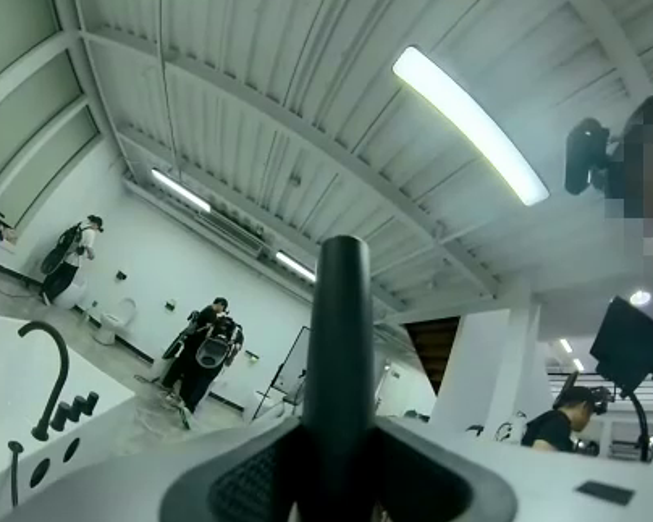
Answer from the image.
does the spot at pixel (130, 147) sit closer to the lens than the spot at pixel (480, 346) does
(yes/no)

No

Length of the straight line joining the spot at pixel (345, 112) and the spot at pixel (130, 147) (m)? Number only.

3.89

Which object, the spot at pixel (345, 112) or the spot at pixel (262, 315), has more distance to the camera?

spot at pixel (262, 315)

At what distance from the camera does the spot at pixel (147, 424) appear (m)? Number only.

1.71

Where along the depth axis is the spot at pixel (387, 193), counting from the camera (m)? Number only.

2.10

